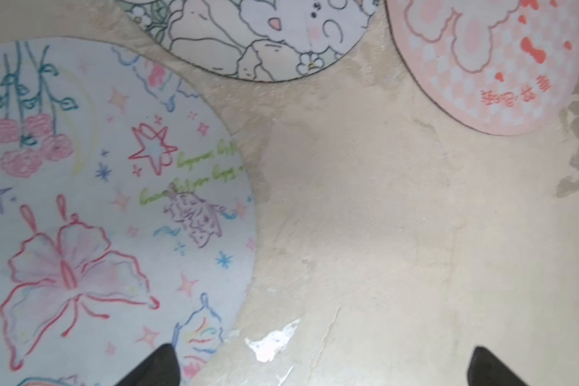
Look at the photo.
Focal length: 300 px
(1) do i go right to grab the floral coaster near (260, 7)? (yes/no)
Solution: No.
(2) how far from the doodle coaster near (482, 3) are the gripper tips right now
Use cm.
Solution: Roughly 24.4 centimetres.
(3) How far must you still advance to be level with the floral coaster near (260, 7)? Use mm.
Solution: Roughly 141 millimetres.
